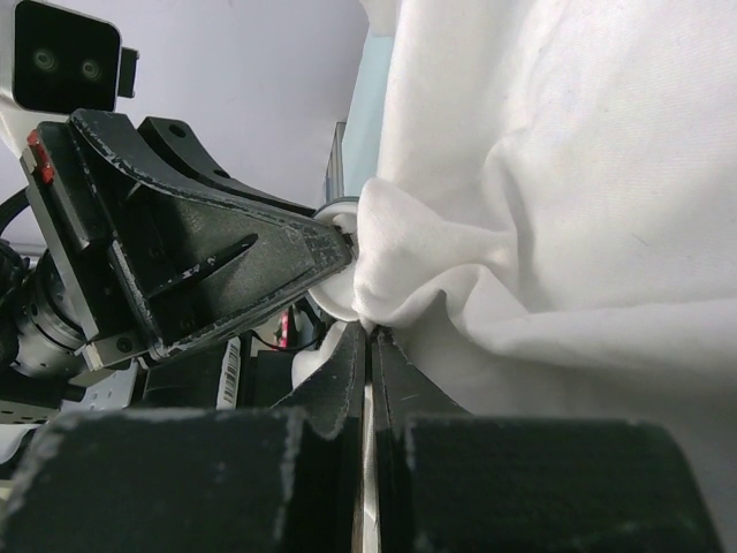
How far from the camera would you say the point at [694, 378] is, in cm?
7.3

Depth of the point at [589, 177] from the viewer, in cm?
10.2

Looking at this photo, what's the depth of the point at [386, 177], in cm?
14.8

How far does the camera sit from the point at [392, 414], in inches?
3.0

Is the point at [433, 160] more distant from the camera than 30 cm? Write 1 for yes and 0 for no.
0

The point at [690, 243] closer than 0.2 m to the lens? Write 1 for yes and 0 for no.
1

